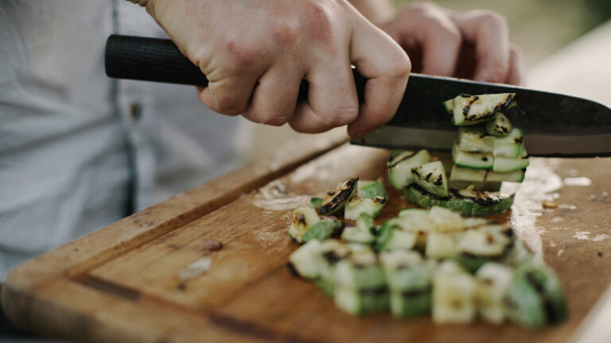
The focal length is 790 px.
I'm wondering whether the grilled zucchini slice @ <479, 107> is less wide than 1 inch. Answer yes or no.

Yes.

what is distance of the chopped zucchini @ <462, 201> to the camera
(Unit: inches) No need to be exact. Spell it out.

Fifteen inches.

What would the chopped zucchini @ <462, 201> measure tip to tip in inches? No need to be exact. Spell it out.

Two inches.

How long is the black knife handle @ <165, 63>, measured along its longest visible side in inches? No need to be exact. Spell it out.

Five inches.

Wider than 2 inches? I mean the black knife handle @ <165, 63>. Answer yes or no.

No.

